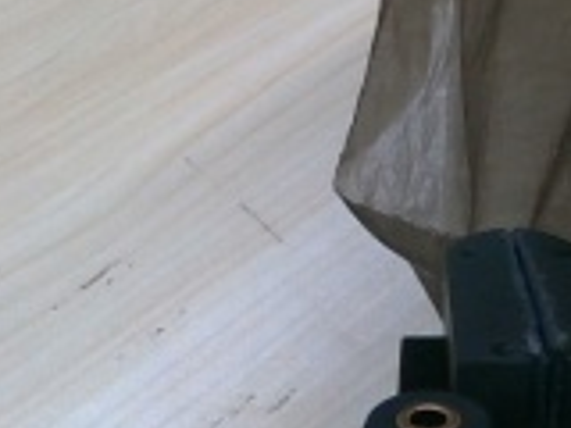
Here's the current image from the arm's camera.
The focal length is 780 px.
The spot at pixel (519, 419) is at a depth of 7.8 cm.
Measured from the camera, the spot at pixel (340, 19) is 28.2 cm away.
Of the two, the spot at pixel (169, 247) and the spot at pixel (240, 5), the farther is the spot at pixel (240, 5).
